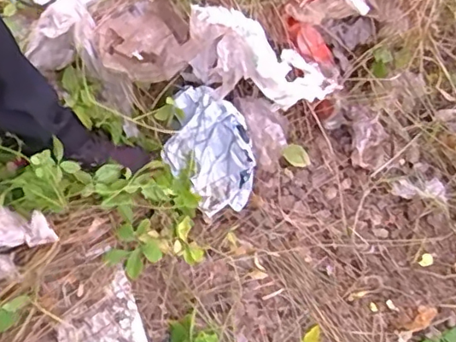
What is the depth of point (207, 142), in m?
0.85
